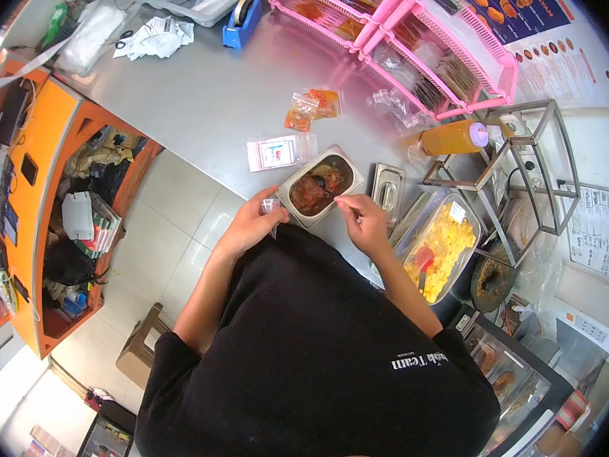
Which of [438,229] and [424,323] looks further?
[438,229]

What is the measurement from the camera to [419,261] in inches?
22.36

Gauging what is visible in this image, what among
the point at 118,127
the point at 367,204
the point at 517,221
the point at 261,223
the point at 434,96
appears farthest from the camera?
the point at 118,127

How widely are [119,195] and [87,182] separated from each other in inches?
15.66

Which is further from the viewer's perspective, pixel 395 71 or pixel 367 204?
pixel 395 71

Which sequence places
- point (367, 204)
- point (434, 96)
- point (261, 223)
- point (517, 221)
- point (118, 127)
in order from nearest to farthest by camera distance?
point (261, 223)
point (367, 204)
point (434, 96)
point (517, 221)
point (118, 127)

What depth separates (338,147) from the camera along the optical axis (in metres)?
0.500

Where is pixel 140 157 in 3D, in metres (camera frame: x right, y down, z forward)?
(-0.981, -0.435, 1.107)

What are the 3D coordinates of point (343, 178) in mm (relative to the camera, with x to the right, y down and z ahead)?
(99, -127, 578)

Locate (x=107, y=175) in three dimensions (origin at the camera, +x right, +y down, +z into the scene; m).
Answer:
(-1.314, -0.368, 1.121)

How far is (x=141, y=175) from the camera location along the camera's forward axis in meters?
1.221

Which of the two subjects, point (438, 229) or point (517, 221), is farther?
point (517, 221)

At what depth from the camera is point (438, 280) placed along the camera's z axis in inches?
22.77

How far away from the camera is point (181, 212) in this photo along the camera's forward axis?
56.41 inches

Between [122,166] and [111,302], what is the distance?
3.878 ft

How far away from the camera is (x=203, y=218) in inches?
56.56

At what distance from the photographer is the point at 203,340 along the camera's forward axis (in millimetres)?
331

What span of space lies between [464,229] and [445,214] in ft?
0.345

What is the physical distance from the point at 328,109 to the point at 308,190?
0.224 m

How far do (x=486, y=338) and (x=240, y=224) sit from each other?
96.5 centimetres

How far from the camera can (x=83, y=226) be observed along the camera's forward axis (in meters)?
0.963

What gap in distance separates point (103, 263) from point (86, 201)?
55.0cm

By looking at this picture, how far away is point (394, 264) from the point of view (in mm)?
429
